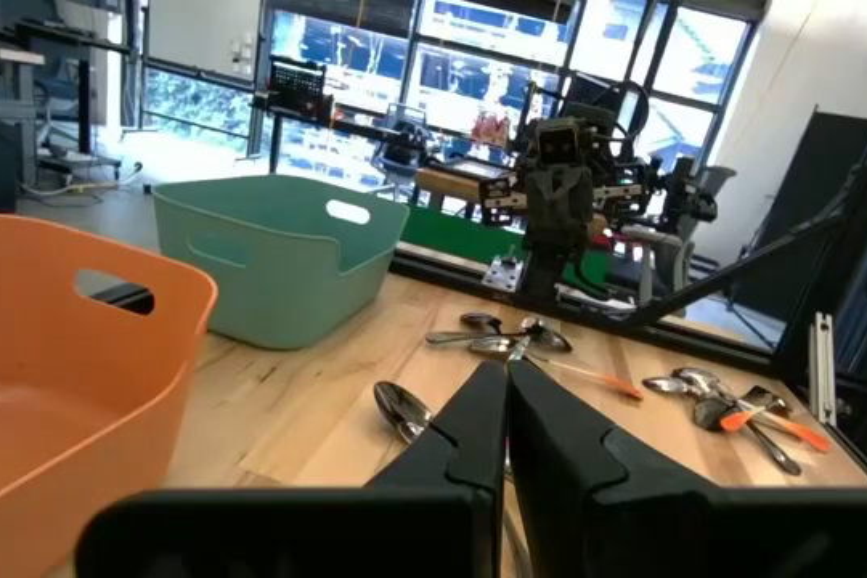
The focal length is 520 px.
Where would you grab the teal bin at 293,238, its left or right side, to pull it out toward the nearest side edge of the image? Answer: left
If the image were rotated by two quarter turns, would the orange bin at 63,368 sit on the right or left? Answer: right
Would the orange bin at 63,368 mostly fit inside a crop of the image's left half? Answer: yes
